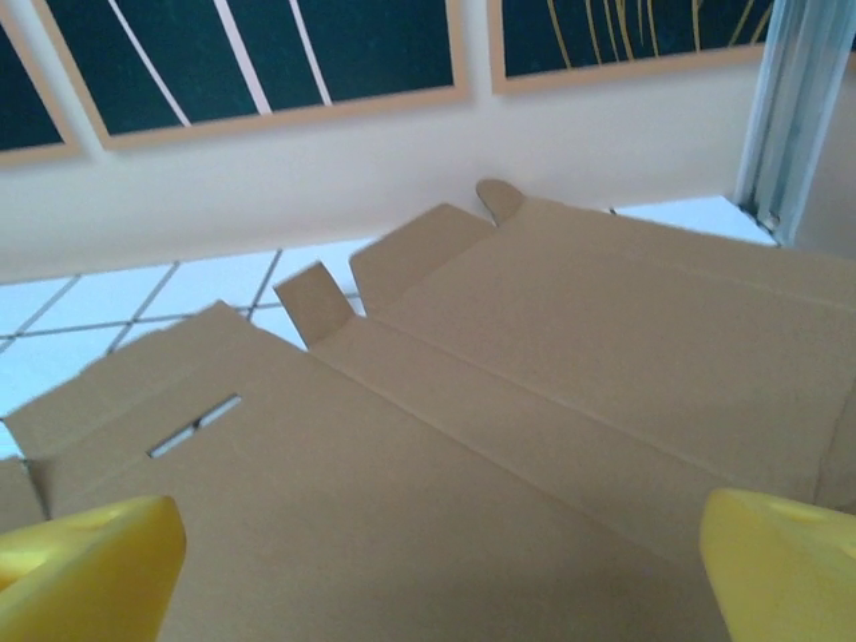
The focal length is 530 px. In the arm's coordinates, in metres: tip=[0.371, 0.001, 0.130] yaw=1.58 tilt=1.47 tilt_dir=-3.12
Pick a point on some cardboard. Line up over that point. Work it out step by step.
Cardboard: pixel (486, 460)
Going straight down, the gripper lands: below the image
Error right in the image ~ 0.010 m
Error up in the image ~ 0.122 m
Image right, in the arm's axes = (cos(yaw), sin(yaw)) = (cos(1.58), sin(1.58)) = (-0.009, 1.000)
Image up, in the arm's axes = (-sin(yaw), cos(yaw)) = (-1.000, -0.009)
Move = error right * image right + error up * image up = 0.010 * (-0.009, 1.000) + 0.122 * (-1.000, -0.009) = (-0.122, 0.009) m
New position = tip + move = (0.371, 0.001) + (-0.122, 0.009) = (0.249, 0.010) m
Length of the move = sqrt((-0.122)**2 + 0.009**2) = 0.122 m
Already lined up (within 0.02 m)? 0.122 >= 0.02, so no
